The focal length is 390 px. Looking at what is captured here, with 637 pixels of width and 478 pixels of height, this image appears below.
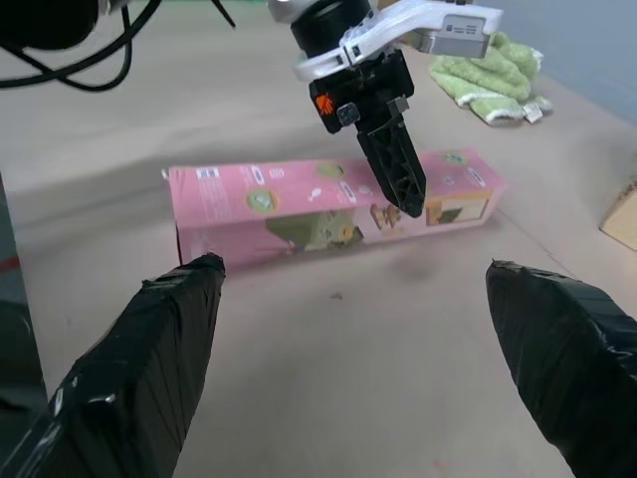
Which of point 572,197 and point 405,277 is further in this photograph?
point 572,197

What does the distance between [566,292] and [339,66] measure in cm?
18.2

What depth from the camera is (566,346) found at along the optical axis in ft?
0.22

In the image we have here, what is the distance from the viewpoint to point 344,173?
12.03 inches

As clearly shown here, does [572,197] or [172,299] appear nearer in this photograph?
[172,299]

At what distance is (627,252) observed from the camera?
356 millimetres

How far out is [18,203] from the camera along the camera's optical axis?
0.29 meters

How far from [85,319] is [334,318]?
15.5cm

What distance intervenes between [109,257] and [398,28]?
233 millimetres

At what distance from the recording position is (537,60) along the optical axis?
542mm

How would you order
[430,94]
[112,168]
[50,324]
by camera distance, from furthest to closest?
[430,94], [112,168], [50,324]

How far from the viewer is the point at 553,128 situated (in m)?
0.53

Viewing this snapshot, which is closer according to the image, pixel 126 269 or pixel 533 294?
pixel 533 294

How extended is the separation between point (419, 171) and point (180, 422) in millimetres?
230

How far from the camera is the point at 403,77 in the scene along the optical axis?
231 mm

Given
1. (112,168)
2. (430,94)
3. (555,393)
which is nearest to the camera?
(555,393)

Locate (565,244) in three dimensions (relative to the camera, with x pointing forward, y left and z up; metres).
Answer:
(0.351, -0.228, -0.003)

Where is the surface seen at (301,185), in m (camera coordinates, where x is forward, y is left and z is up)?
(0.288, 0.009, 0.040)

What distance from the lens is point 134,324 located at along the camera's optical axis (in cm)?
6.4

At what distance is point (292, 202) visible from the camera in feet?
0.90

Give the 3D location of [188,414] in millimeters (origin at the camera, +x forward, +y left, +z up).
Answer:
(76, 24, -34)

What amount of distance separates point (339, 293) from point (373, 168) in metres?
0.09

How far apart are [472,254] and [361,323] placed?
12.4 cm
